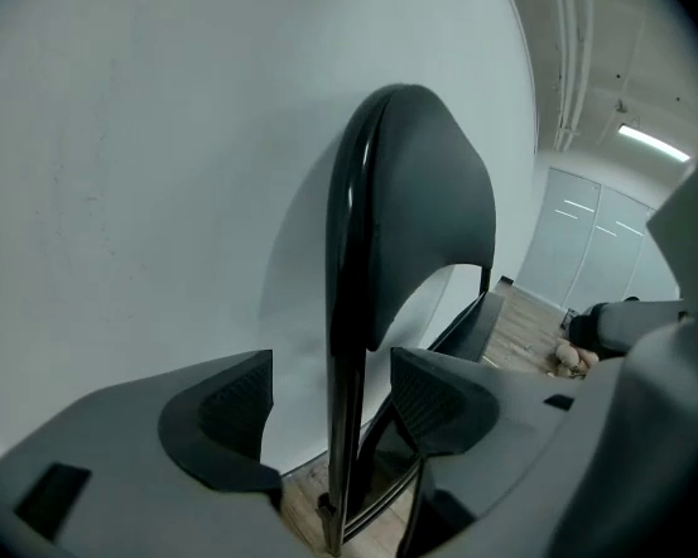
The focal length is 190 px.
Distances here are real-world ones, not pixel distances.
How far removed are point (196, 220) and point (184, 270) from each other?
0.113ft

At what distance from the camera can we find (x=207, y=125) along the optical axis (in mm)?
69

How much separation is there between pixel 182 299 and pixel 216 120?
11.7 cm

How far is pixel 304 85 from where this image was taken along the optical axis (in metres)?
0.088

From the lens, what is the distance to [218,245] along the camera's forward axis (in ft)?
0.347

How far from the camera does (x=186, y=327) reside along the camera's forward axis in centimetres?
11.1

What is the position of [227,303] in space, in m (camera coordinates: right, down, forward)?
(-0.090, 0.020, 0.126)

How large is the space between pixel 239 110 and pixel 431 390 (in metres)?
0.168

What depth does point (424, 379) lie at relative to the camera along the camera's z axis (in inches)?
2.78

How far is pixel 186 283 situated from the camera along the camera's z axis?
10.1 cm

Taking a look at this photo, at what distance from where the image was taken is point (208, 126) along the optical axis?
0.070 meters

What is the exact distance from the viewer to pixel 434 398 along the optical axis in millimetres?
65

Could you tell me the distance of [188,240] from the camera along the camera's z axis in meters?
0.092

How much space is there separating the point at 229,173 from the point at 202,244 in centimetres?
4.7

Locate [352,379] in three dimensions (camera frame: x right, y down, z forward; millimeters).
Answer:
(3, 57, 103)

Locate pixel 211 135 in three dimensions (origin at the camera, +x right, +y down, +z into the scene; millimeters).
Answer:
(-75, -79, 73)
